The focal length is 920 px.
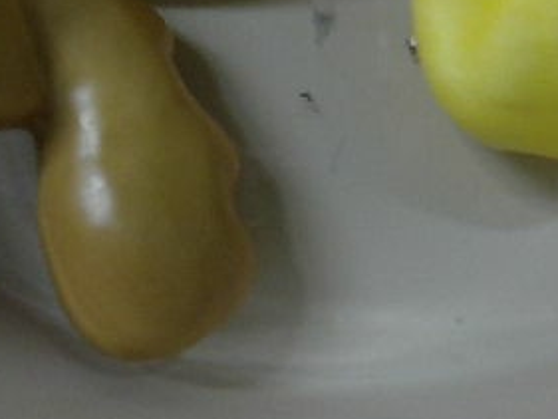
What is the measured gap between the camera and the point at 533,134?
6.25 inches

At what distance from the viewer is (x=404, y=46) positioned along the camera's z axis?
19.3 cm

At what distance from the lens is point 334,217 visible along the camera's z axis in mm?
193

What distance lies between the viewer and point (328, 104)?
193mm

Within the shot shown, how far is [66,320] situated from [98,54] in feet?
0.184

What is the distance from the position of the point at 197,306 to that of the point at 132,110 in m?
0.036

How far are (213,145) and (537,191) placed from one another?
71 mm

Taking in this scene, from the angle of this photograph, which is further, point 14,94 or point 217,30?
point 217,30

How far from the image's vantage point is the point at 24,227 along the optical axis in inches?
7.40

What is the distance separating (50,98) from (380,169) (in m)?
0.070

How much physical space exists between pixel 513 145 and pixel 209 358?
0.239 ft

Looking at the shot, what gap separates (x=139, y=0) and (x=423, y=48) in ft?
0.176

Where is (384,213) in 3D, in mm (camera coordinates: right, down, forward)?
(22, 1, 193)

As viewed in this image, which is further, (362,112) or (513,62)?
(362,112)

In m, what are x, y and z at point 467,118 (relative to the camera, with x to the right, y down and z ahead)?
(0.033, -0.016, 0.162)

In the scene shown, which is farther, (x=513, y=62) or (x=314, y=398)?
(x=314, y=398)

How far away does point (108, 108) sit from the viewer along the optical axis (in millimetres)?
157

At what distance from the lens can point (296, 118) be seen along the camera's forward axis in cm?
19.3

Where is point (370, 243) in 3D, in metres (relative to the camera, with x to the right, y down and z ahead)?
(0.019, 0.007, 0.193)

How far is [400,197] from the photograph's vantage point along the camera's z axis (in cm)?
19.3

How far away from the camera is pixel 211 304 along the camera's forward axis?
0.165 meters
